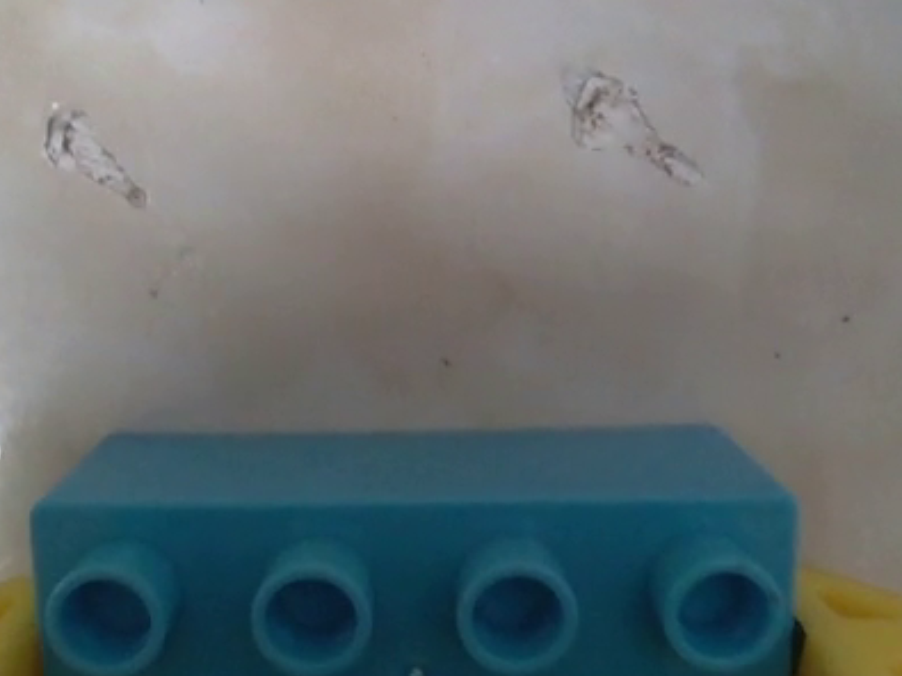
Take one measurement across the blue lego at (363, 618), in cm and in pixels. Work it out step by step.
Real span ≈ 6.0 cm
Opposite edges: (39, 618), (791, 618)
Span in pixels = 791 - 39 = 752 px
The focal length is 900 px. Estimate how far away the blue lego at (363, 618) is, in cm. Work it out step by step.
Distance = focal length · real span / span in pixels = 900 · 6.0 / 752 = 7.2 cm
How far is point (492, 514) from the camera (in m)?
0.071
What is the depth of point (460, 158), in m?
0.089
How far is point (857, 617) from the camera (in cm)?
7.7
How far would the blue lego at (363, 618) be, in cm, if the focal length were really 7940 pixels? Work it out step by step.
Distance = focal length · real span / span in pixels = 7940 · 6.0 / 752 = 63.4 cm
